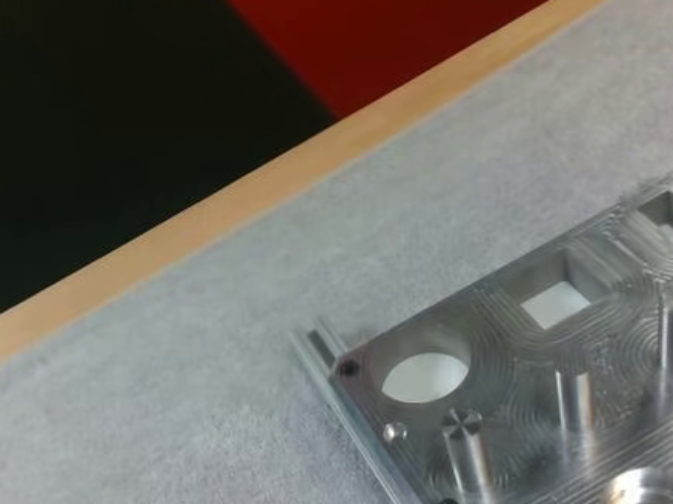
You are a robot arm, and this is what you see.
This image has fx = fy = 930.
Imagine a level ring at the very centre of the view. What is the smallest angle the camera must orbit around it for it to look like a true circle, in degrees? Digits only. 47
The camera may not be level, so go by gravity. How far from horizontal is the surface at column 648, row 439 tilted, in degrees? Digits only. 2
